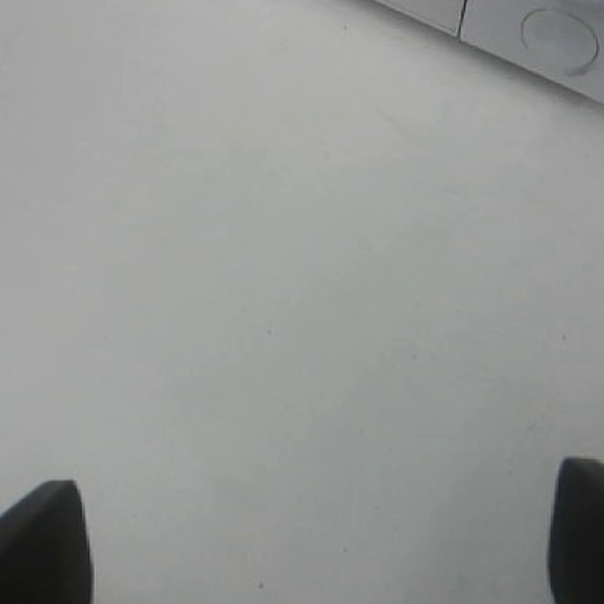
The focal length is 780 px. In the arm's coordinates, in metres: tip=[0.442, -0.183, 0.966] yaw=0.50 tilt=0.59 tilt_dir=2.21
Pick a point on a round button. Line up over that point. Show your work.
Round button: pixel (557, 36)
Going straight down, the gripper lands at: (339, 505)
Error right in the picture ≈ 0.096 m
Error up in the picture ≈ 0.199 m
Picture right, in the arm's axes = (cos(yaw), sin(yaw)) = (cos(0.50), sin(0.50)) = (0.878, 0.479)
Picture up, in the arm's axes = (-sin(yaw), cos(yaw)) = (-0.479, 0.878)
Move = error right × picture right + error up × picture up = 0.096 × (0.878, 0.479) + 0.199 × (-0.479, 0.878) = (-0.011, 0.221) m
Target = tip + move = (0.442, -0.183) + (-0.011, 0.221) = (0.431, 0.038) m
Length of the move = √((-0.011)² + 0.221²) = 0.221 m
Lined up before moving (within 0.02 m)? 0.221 ≥ 0.02, so no
